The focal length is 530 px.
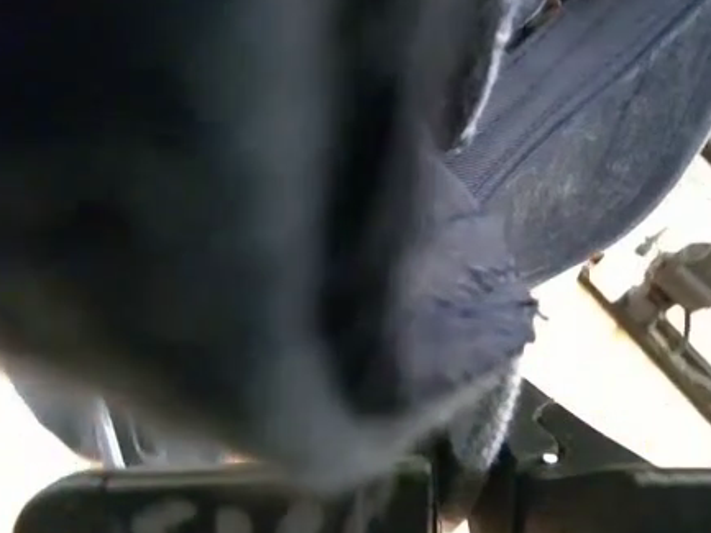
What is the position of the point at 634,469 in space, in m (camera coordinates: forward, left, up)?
(0.037, -0.020, -0.015)

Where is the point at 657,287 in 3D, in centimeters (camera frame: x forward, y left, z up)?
(70.6, -42.0, -3.0)

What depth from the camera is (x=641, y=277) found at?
2.608 feet

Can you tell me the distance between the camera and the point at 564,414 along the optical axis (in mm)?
68

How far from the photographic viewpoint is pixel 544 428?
0.215 feet

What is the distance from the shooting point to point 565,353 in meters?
0.756

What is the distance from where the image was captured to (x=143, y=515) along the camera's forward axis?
0.123 feet

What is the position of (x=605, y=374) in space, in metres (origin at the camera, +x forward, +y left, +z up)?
(0.757, -0.369, -0.160)

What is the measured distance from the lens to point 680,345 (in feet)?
2.773

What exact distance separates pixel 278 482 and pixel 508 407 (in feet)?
0.145

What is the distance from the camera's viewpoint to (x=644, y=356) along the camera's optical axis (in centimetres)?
80.9

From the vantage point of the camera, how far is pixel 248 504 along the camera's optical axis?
0.037m

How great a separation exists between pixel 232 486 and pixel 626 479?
0.093ft

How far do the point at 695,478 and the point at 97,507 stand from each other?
0.134 ft

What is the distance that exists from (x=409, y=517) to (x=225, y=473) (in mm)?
13

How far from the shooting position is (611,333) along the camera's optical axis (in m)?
0.812
